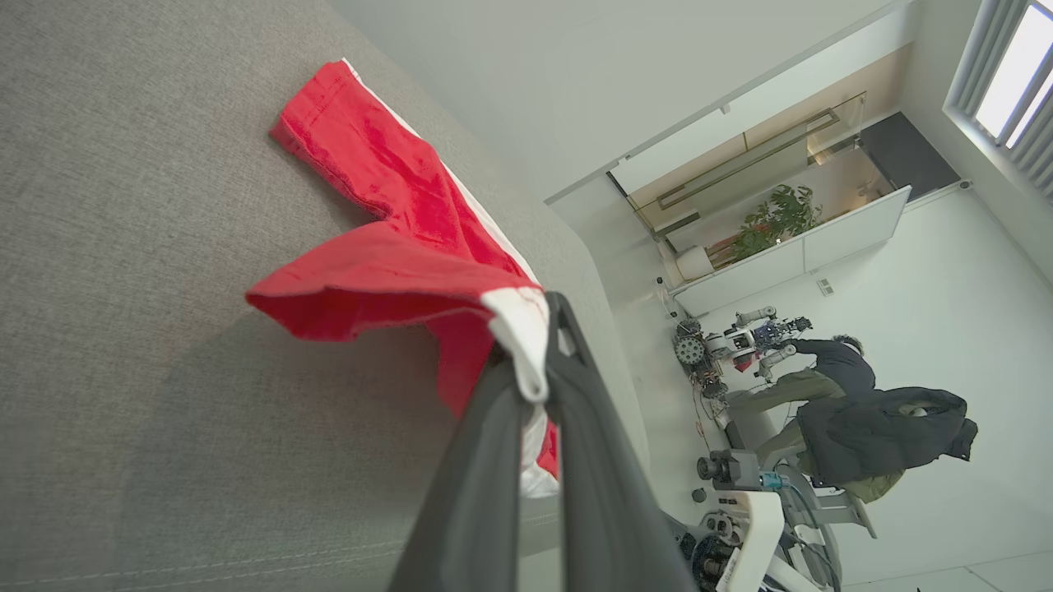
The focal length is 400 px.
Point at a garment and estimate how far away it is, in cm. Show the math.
Position in the image: (868, 438)
Endpoints: (881, 390), (896, 470)
Span in pixels = √((896 − 881)² + (470 − 390)²) = 81 px
Actual span ≈ 29.8 cm
Distance = focal length × actual span ÷ span in pixels = 400 × 29.8 ÷ 81 = 147.2 cm
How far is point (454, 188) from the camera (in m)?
0.34
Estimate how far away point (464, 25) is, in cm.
66.1
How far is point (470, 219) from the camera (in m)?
0.34
